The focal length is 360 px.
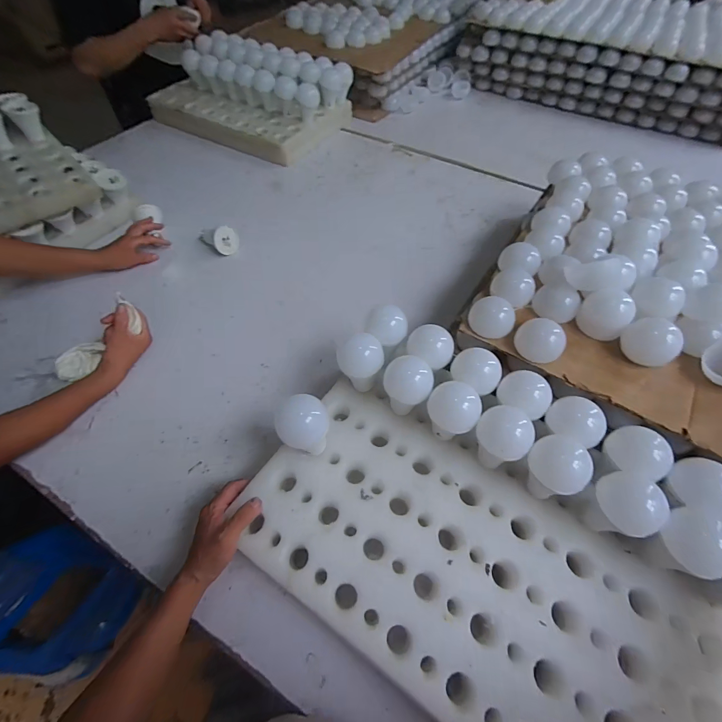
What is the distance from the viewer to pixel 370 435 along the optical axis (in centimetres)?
51.8

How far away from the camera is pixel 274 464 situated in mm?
483

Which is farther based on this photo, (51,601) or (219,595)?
(51,601)

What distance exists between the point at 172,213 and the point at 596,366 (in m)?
0.948

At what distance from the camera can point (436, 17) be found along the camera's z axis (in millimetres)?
1401

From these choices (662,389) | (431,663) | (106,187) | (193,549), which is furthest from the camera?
(106,187)

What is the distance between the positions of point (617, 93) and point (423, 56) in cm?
69.8

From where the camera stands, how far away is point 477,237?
90.7 centimetres

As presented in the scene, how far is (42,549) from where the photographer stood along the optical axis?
72.9 cm

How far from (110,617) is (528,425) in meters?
1.143

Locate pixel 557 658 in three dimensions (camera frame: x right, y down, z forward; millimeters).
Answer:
(206, 313, 376)

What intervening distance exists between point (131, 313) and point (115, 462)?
248 millimetres

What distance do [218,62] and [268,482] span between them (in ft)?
4.232

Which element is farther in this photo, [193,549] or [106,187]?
[106,187]

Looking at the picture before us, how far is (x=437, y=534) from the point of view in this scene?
44.3cm

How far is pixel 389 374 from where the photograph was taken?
48.1 cm

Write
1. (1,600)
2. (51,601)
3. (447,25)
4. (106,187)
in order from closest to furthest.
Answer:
(1,600), (106,187), (51,601), (447,25)

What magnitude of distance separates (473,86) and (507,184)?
0.698 meters

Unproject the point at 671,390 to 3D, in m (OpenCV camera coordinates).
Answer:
(0.417, 0.040, 0.481)

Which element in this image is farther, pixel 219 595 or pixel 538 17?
pixel 538 17

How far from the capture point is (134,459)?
1.825 ft

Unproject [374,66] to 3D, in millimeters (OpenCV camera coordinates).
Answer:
(45, -993, 1203)

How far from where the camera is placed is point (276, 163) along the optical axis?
3.449 feet
